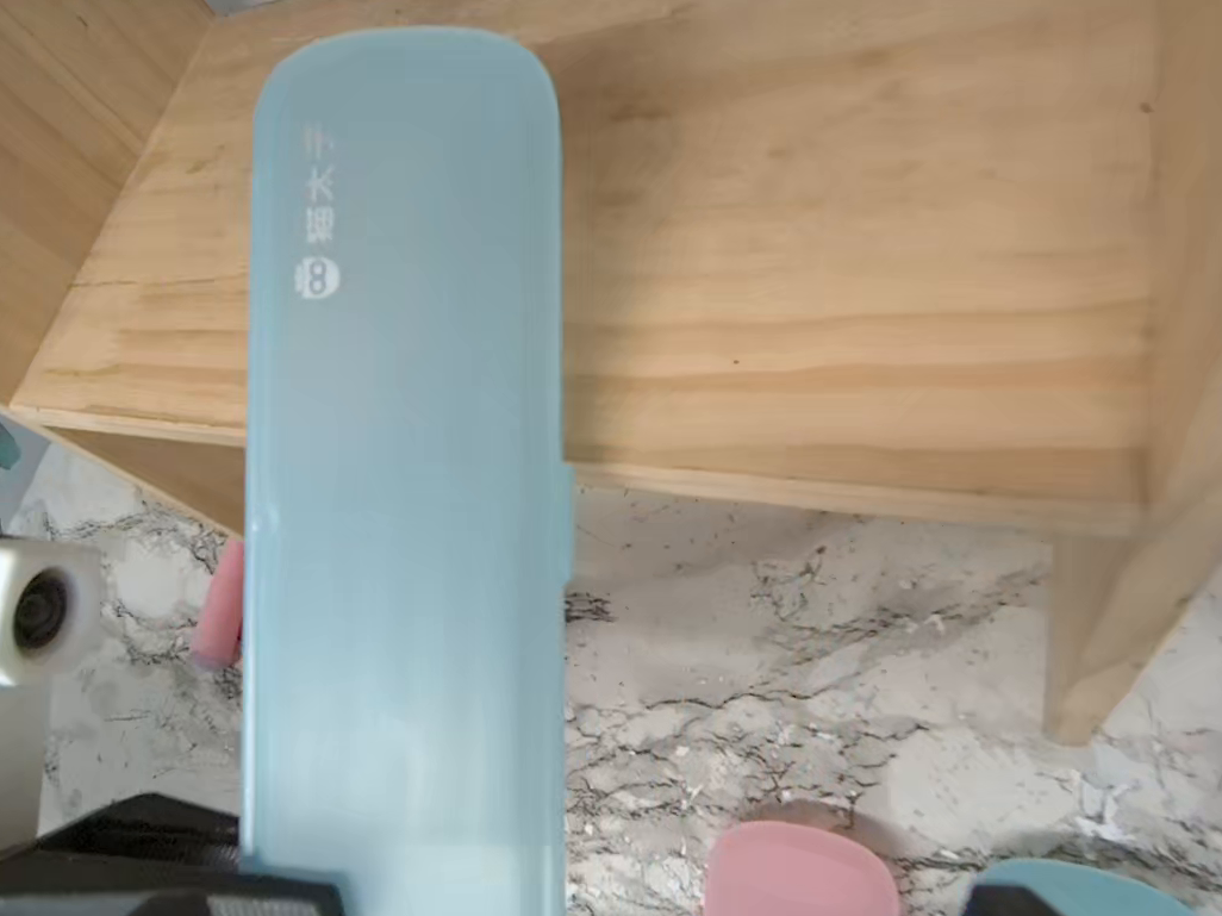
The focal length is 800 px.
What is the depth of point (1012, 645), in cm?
33.7
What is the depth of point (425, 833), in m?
0.18
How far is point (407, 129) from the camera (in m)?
0.19
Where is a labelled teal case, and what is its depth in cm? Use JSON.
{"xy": [410, 480], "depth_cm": 18.5}
